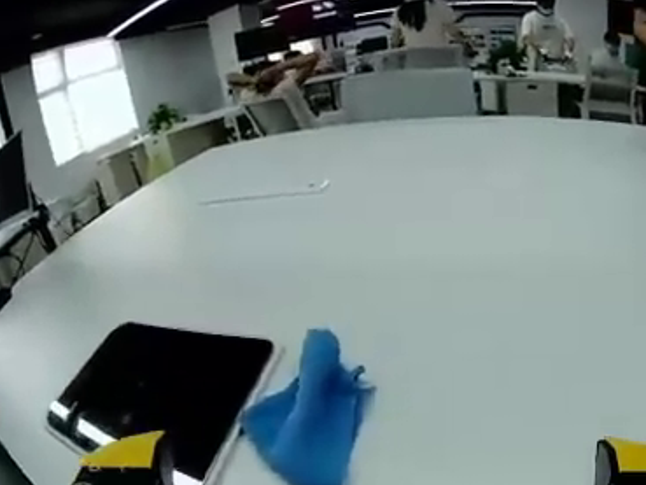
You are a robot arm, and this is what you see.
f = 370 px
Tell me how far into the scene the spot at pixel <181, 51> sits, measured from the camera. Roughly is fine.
5.1 meters
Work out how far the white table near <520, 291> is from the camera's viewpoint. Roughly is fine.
0.3 meters
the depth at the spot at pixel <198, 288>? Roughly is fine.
0.4 meters
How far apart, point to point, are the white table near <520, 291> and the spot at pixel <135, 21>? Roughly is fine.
6.1 meters
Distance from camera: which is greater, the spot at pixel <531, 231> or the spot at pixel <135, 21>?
The spot at pixel <135, 21>
